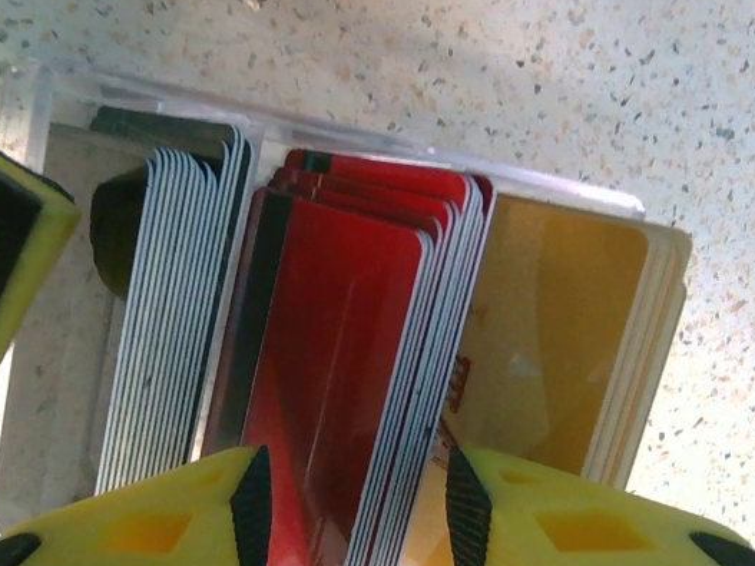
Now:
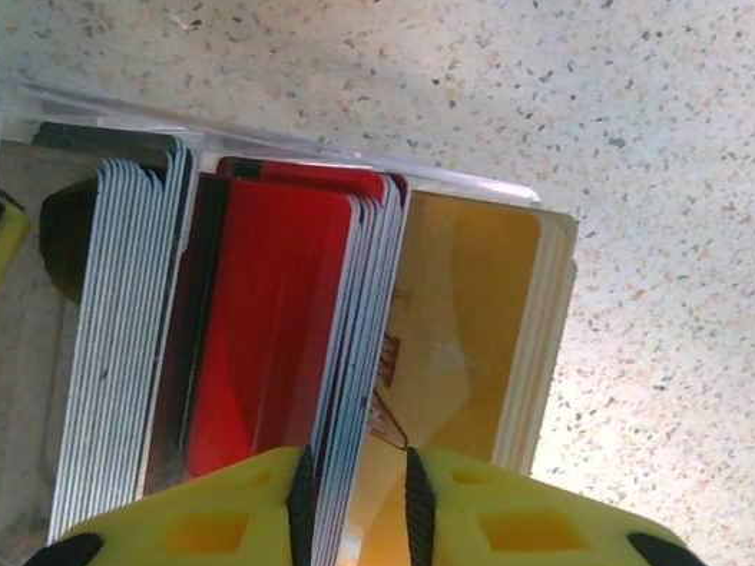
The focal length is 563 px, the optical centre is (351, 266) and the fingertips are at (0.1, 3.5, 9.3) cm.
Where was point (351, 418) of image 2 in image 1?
[414, 446]
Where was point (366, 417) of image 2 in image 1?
[429, 446]
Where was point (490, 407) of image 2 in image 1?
[576, 434]
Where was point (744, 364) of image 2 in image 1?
out of view
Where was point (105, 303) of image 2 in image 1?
[151, 303]
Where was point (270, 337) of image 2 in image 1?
[328, 350]
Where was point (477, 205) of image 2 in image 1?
[571, 213]
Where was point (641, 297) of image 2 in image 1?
[741, 308]
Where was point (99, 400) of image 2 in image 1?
[142, 408]
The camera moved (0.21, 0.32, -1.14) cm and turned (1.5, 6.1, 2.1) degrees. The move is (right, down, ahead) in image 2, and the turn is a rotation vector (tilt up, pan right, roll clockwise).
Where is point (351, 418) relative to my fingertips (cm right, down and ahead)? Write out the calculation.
In image 1: (414, 446)
Lens distortion: small
Corrected for the turn = (414, 446) rotated by (-1.5, -6.1, -2.1) degrees = (361, 460)
Shift in y = 460 - 418 = 42 px
Pixels from centre = 460 - 266 = 194 px
Depth = (focal length * move down - pixels from centre * move ahead) / shift = (563 * 0.32 - 194 * (-1.14)) / 42 = (180.16 - (-221.16)) / 42 = 401.32 / 42 = 9.6 cm
Right of the camera = (x - centre x) * depth / focal length = (351 - 351) * 9.6 / 563 = 0.0 cm
Down from the camera = (y - centre y) * depth / focal length = (418 - 266) * 9.6 / 563 = 2.6 cm
From the fingertips = (right, down, depth) - fingertips = (0.0, 2.6, 9.6) - (0.1, 3.5, 9.3) = (-0.1, -0.9, 0.3) cm
If I closed now, would that point be between the fingertips? maybe
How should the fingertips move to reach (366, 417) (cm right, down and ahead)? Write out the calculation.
In image 1: (429, 446)
Lens distortion: small
Corrected for the turn = (429, 446) rotated by (-1.5, -6.1, -2.1) degrees = (376, 459)
Shift in y = 459 - 417 = 42 px
Pixels from centre = 459 - 266 = 193 px
Depth = (focal length * move down - pixels from centre * move ahead) / shift = (563 * 0.32 - 193 * (-1.14)) / 42 = (180.16 - (-220.02)) / 42 = 400.18 / 42 = 9.5 cm
Right of the camera = (x - centre x) * depth / focal length = (366 - 351) * 9.5 / 563 = 0.3 cm
Down from the camera = (y - centre y) * depth / focal length = (417 - 266) * 9.5 / 563 = 2.5 cm
From the fingertips = (right, down, depth) - fingertips = (0.3, 2.5, 9.5) - (0.1, 3.5, 9.3) = (0.2, -1.0, 0.2) cm
If I closed now, would that point be between the fingertips? maybe
